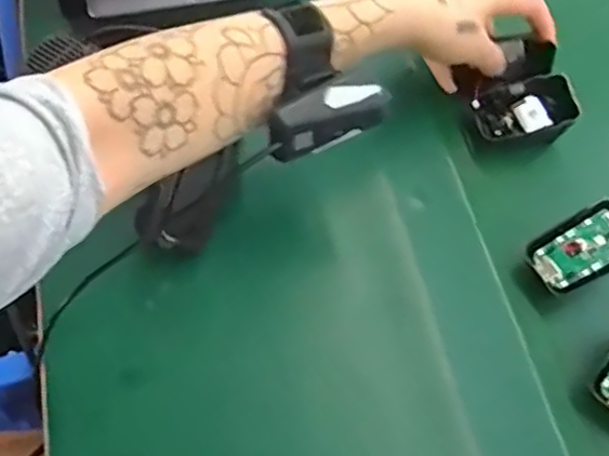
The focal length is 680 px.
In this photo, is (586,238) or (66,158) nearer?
(66,158)

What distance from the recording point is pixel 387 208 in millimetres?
544

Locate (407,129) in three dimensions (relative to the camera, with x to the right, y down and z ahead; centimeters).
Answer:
(8.2, -8.0, 55.0)

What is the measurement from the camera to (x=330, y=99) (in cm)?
37.3

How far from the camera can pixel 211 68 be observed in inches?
13.49

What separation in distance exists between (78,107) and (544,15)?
0.355 m

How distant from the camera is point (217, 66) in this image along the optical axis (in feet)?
1.135

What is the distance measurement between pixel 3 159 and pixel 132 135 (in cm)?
8.1

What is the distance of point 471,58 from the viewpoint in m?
0.479

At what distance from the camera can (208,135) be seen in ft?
1.179

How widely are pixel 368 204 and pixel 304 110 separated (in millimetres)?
192

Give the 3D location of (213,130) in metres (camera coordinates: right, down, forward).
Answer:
(-0.049, -0.053, 0.361)

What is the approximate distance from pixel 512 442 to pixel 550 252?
0.128 meters

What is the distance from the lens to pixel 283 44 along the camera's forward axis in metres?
0.374

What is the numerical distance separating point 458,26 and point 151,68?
0.218 meters

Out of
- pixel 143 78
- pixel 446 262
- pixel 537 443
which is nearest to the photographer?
pixel 143 78

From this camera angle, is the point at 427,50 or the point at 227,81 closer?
the point at 227,81

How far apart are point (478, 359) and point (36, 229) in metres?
0.327

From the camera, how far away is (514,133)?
0.502 metres

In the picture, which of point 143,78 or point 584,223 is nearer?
point 143,78

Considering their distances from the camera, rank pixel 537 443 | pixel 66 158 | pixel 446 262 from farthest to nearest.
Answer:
pixel 446 262
pixel 537 443
pixel 66 158

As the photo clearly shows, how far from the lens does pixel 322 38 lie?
0.386 metres

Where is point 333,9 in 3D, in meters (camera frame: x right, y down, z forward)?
(0.017, -0.129, 0.398)
